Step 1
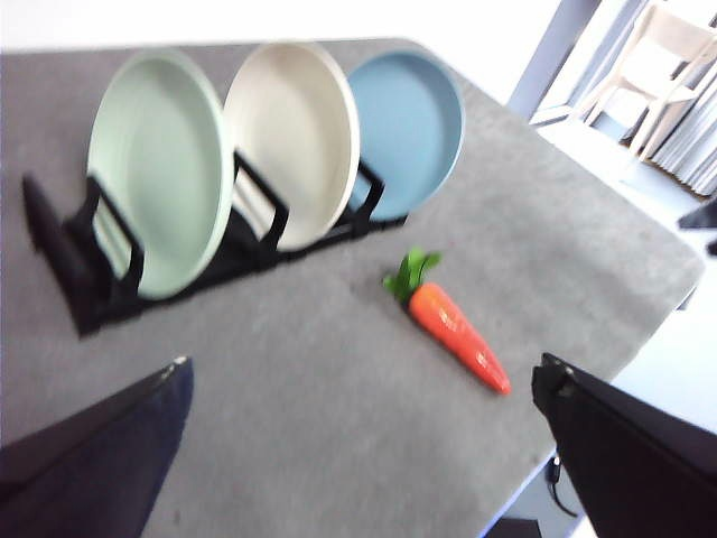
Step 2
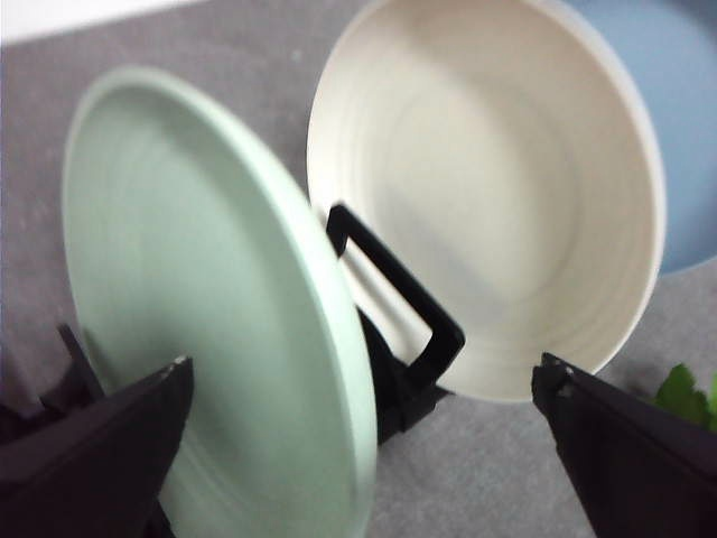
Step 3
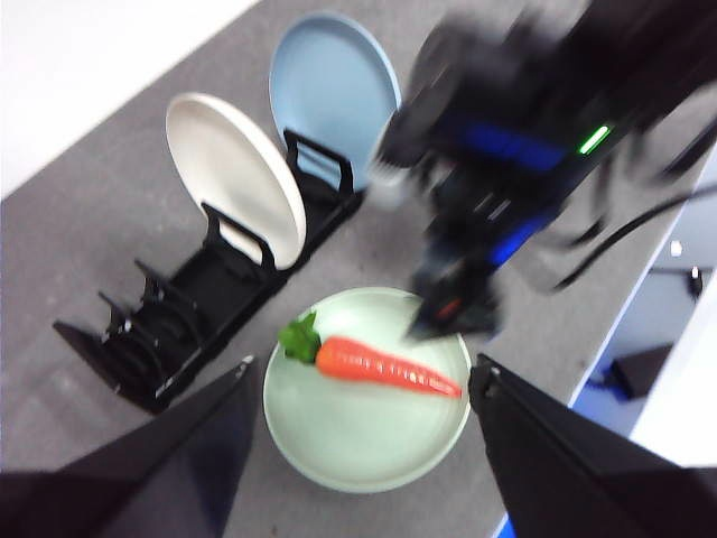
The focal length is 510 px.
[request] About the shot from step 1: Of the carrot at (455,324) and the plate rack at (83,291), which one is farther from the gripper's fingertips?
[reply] The carrot
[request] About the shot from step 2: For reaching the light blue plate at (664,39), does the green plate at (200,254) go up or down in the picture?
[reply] Up
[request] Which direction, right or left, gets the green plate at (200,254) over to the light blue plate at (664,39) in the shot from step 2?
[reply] Right
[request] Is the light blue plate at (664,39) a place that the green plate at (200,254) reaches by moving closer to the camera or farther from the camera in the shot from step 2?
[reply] Farther
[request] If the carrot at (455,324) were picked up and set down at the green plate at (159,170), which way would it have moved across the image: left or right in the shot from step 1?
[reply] Left
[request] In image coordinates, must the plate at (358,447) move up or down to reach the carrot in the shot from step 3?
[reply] Up
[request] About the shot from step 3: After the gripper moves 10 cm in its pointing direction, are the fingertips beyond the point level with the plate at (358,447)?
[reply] No
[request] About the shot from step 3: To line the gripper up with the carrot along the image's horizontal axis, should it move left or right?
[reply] Right
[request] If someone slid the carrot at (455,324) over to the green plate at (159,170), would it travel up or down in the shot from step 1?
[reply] Up
